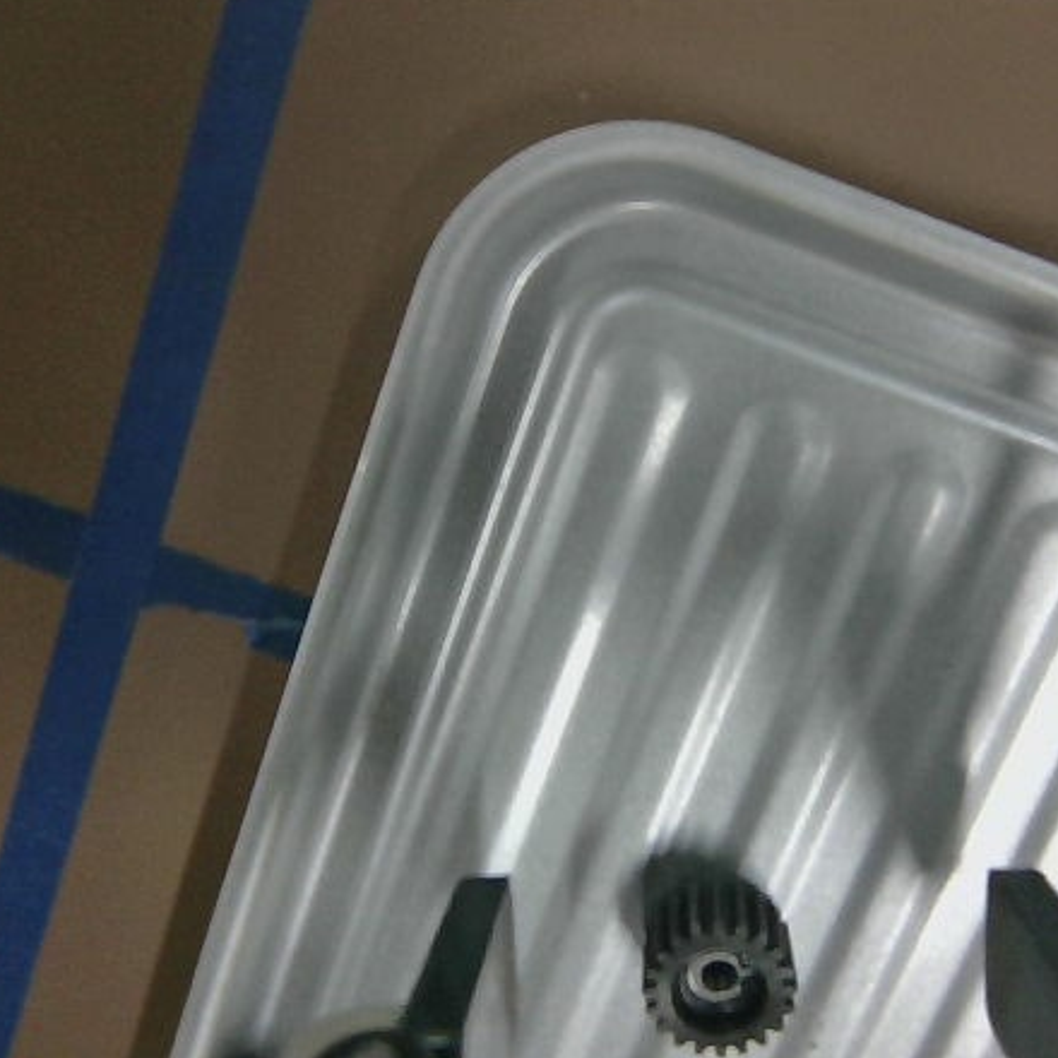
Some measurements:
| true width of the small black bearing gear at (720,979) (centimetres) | 2.0 |
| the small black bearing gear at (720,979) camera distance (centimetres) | 15.6 |
